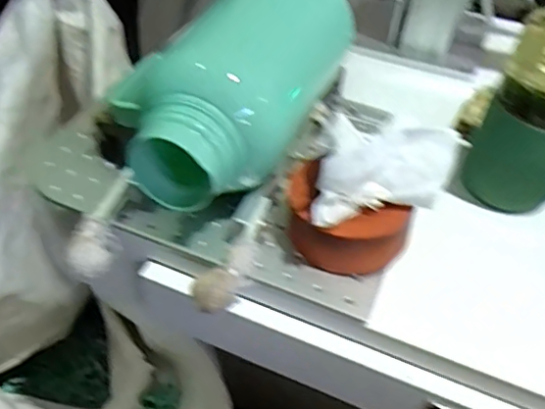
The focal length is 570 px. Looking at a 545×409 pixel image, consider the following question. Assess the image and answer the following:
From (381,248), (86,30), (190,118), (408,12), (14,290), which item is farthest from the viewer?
(86,30)

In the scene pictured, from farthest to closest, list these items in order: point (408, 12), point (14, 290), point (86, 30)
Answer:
point (86, 30) → point (14, 290) → point (408, 12)

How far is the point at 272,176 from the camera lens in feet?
1.571

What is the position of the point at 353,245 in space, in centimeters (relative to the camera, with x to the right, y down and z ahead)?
(6.3, 3.3, 45.5)

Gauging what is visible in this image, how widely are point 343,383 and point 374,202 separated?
0.151 metres

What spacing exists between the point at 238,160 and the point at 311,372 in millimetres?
187

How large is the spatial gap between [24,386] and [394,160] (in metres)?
0.856

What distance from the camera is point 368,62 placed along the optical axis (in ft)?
2.258

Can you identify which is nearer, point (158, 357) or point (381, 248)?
point (381, 248)

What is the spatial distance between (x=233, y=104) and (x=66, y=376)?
0.764 meters

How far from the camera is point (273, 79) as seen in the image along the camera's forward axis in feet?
1.555

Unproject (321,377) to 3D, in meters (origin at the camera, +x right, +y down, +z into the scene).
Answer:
(0.040, 0.143, 0.474)

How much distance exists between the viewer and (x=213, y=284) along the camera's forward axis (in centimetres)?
41.5

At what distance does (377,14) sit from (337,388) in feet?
1.886

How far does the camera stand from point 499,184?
528mm

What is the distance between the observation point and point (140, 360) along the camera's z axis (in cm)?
90.0

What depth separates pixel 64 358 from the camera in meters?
1.012

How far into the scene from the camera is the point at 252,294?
44.5 centimetres

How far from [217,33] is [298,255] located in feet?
0.627

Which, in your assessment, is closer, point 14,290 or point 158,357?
point 14,290

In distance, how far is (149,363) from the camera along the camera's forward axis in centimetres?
90.1

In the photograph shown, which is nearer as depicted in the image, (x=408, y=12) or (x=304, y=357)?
(x=304, y=357)

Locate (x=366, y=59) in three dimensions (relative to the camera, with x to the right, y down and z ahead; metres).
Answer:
(0.110, -0.172, 0.688)
